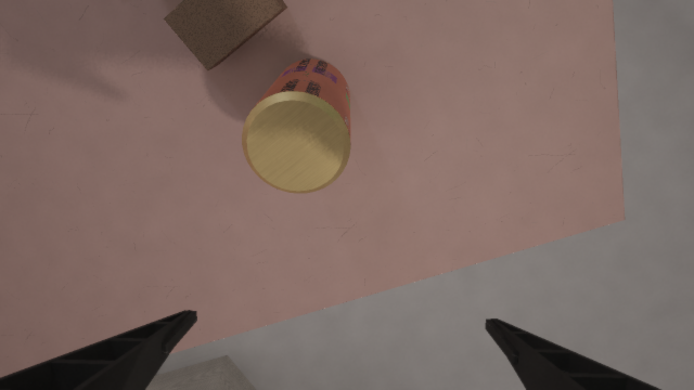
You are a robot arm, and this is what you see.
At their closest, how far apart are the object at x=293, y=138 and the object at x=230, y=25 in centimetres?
~3.5 centimeters.
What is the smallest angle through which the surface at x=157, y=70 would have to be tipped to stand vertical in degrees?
~90 degrees.
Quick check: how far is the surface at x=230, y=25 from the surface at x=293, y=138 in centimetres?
~12.1 centimeters.
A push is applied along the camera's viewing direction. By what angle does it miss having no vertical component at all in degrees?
~61 degrees.
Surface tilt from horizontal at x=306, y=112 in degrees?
~0 degrees.
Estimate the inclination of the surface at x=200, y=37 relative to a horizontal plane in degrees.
~0 degrees.
